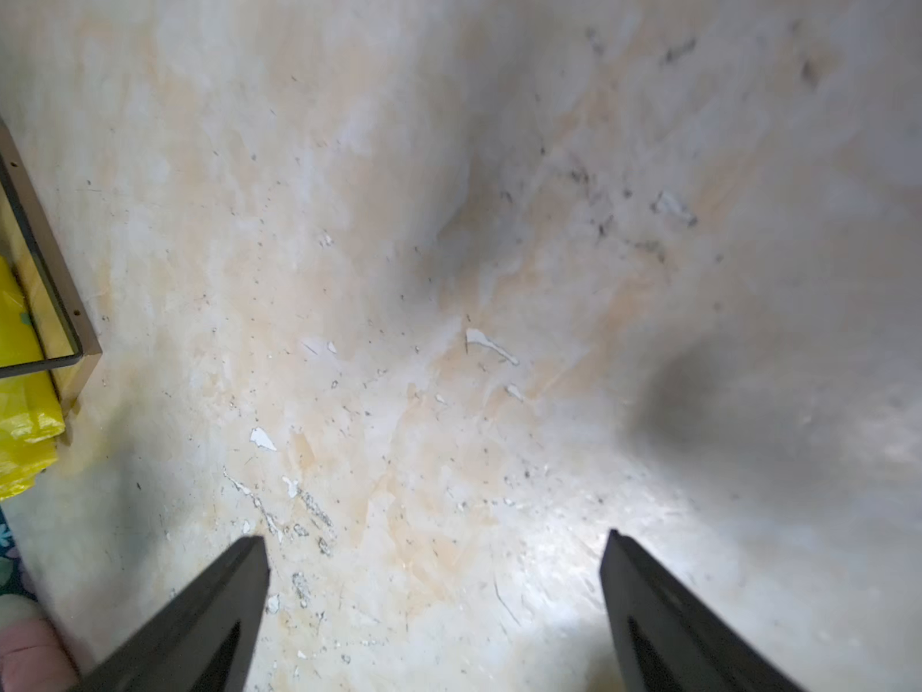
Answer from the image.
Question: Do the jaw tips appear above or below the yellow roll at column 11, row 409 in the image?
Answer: The jaw tips appear below the yellow roll at column 11, row 409 in the image.

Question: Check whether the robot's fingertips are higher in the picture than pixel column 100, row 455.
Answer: No.

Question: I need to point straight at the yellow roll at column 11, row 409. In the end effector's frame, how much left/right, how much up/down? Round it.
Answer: You'd move 33 centimeters left and 10 centimeters down.

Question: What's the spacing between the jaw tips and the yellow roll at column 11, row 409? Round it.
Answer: About 39 centimeters from the yellow roll at column 11, row 409.

